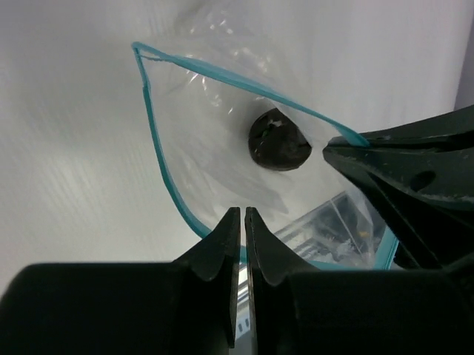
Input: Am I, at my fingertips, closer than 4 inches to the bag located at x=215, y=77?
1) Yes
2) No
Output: 2
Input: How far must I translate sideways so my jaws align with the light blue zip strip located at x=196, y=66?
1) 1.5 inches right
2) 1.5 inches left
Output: 2
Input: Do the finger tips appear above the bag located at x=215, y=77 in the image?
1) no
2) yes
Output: 1
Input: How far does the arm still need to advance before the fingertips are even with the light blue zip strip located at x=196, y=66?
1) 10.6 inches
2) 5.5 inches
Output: 2
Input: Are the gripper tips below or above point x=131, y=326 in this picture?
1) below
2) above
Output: 2
